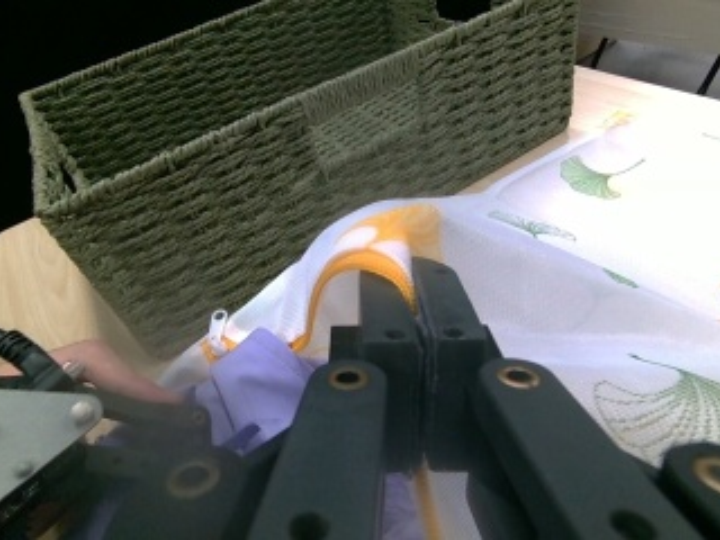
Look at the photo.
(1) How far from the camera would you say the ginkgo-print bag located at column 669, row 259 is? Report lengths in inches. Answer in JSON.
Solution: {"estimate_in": 11.4}
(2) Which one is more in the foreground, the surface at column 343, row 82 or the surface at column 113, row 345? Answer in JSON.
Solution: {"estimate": "surface at column 343, row 82"}
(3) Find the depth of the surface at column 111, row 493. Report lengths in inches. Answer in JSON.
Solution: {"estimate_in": 7.1}
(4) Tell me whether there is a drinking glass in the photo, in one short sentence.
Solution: No, there is no drinking glass in the photo.
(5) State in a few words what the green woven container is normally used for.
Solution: Storing and organising things
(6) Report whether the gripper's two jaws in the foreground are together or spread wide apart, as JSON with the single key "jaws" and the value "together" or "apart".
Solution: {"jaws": "together"}
